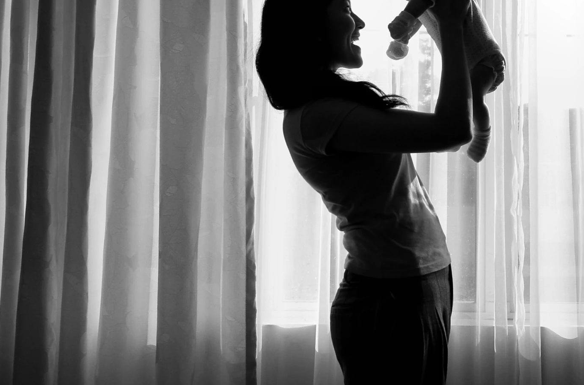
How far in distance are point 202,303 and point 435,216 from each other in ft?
2.90

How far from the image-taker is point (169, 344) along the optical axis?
5.66 ft

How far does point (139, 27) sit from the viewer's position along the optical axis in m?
1.75

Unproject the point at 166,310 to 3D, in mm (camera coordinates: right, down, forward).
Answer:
(-350, 331, 1725)

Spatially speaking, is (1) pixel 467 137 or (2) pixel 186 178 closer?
(1) pixel 467 137

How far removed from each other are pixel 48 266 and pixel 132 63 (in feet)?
2.05

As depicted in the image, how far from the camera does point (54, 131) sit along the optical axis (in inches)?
68.6

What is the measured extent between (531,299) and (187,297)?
101 centimetres

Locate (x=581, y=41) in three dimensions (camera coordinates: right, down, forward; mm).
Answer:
(896, -463, 1643)

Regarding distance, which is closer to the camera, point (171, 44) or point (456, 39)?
point (456, 39)

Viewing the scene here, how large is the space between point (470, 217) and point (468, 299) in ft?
0.82

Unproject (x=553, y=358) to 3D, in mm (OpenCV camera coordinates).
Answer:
(791, 502, 1693)

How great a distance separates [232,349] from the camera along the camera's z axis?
1720mm

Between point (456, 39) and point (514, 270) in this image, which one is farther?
point (514, 270)

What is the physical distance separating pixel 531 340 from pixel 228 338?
88cm

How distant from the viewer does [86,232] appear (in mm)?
1739

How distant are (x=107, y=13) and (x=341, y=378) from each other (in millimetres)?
1299

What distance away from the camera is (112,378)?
5.89ft

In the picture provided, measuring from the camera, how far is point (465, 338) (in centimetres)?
171

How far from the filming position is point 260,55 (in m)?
1.09

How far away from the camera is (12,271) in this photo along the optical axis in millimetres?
1777
